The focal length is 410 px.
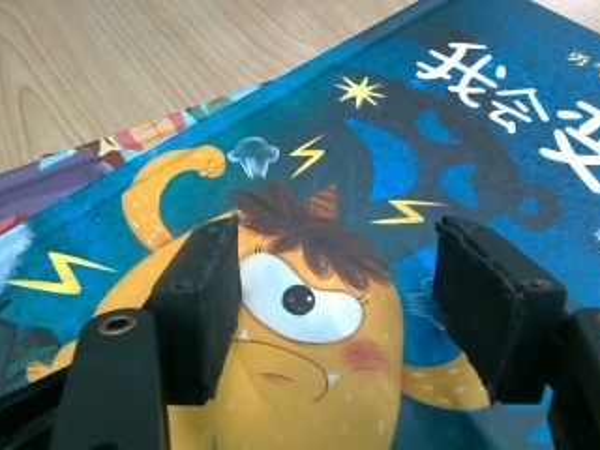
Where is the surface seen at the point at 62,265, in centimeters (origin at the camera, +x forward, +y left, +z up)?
(11.4, 6.6, -1.1)

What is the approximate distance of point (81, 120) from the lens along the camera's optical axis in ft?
0.60

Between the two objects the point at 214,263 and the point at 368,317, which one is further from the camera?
the point at 368,317

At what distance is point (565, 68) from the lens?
0.503 ft

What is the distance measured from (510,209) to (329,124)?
0.06 m

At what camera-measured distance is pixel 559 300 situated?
6.3 cm

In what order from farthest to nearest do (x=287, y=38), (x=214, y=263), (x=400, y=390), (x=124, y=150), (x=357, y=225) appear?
(x=287, y=38), (x=124, y=150), (x=357, y=225), (x=400, y=390), (x=214, y=263)

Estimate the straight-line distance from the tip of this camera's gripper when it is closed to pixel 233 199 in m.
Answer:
0.04

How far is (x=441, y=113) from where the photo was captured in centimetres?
14.2

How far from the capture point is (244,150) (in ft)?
0.44

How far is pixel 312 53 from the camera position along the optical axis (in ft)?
0.68

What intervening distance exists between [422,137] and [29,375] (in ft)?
0.43

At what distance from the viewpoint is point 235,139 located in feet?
0.45

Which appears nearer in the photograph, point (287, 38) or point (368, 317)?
point (368, 317)

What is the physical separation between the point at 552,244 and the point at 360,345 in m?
0.06

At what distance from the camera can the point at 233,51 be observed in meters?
0.21

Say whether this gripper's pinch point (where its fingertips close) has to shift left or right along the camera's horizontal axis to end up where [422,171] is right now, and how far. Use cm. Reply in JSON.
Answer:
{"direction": "right", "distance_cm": 2.9}

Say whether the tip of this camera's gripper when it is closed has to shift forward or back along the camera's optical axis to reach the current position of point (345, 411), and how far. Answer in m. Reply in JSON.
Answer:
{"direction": "back", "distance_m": 0.019}

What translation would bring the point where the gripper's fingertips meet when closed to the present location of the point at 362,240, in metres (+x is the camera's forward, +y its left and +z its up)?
(0.004, -0.008, 0.002)

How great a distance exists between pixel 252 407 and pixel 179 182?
0.232ft

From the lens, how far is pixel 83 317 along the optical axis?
106 millimetres

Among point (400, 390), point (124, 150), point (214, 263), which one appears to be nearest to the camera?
point (214, 263)

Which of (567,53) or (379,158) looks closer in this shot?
(379,158)

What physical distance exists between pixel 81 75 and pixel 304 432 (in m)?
0.19

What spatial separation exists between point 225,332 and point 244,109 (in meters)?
0.09

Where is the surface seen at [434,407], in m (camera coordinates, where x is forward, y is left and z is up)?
(0.093, -0.031, -0.042)

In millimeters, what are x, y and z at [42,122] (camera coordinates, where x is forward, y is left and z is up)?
(183, 116, 46)
